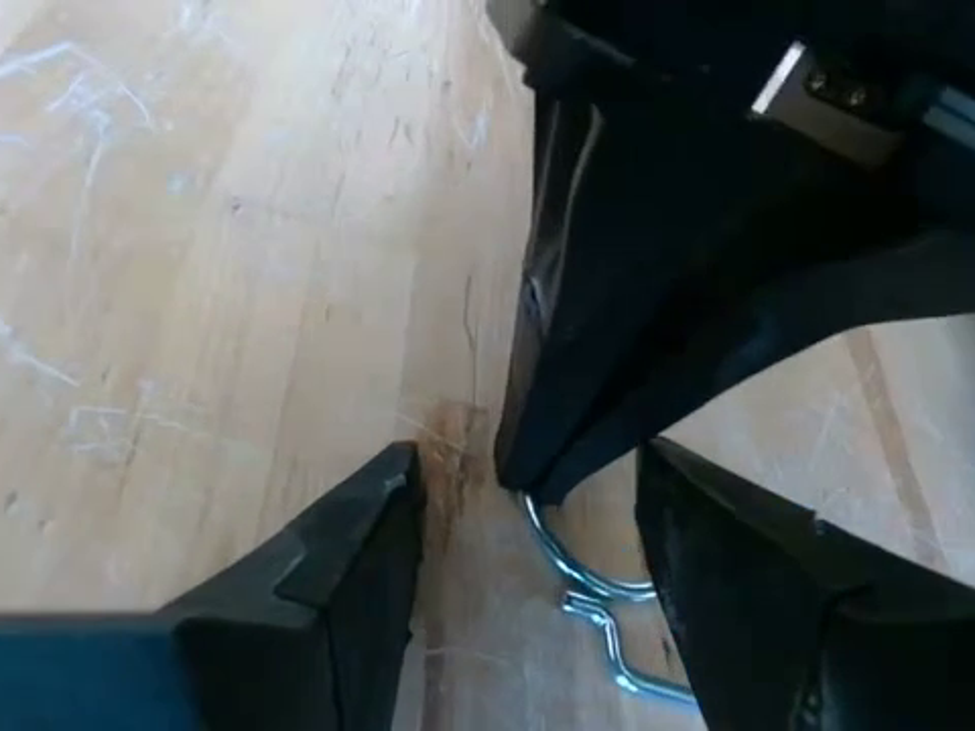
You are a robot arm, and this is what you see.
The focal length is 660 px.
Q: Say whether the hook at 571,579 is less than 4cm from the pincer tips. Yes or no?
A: yes
